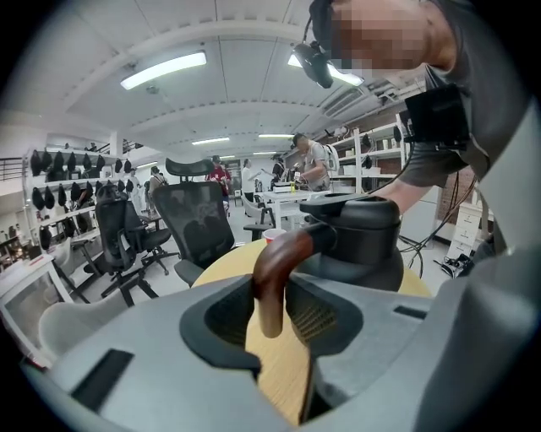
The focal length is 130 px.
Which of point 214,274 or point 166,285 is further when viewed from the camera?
point 166,285

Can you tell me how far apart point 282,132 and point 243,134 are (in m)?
1.49

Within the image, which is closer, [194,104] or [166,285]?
[166,285]

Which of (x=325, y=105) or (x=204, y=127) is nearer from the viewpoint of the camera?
(x=325, y=105)

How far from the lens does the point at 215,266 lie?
347 millimetres

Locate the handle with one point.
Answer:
(275, 261)

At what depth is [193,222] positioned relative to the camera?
0.77 meters

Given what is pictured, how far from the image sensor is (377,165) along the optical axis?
230.9cm

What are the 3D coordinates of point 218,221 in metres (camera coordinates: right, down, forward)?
(-0.378, 0.076, 0.934)

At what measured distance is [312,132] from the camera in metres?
4.27

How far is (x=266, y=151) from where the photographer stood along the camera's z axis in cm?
483.5

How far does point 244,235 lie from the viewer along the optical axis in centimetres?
247.1

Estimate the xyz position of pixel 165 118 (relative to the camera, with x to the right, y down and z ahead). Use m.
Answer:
(-2.429, -2.206, 2.103)

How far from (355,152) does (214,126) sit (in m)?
3.98

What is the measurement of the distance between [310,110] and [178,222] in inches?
148.71

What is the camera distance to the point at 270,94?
219.8 cm

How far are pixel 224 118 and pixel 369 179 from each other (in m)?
3.96

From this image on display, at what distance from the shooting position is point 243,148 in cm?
471.5
